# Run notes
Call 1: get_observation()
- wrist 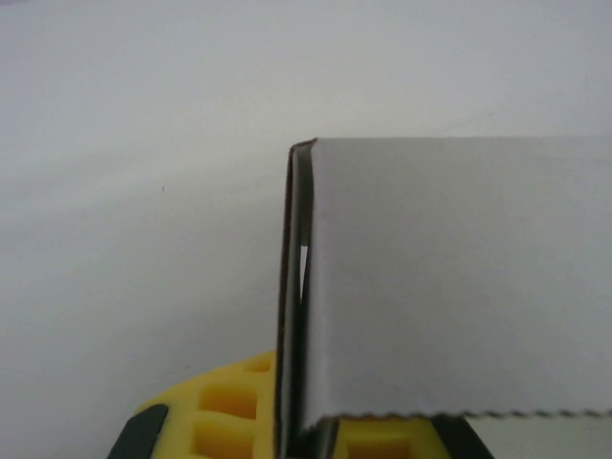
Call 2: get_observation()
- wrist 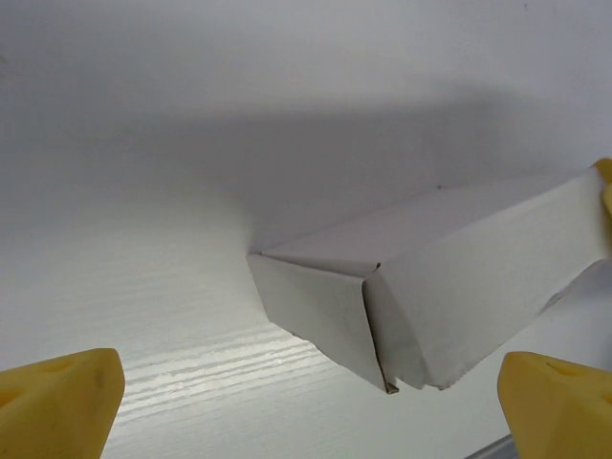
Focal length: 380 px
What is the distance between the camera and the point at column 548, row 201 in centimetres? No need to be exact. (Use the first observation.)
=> approximately 7 centimetres
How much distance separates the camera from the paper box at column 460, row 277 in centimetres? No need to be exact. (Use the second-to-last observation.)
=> approximately 6 centimetres
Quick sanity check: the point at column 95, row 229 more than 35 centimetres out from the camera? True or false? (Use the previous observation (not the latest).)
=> false
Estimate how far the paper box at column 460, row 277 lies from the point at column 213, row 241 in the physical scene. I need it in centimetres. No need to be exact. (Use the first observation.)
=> approximately 14 centimetres
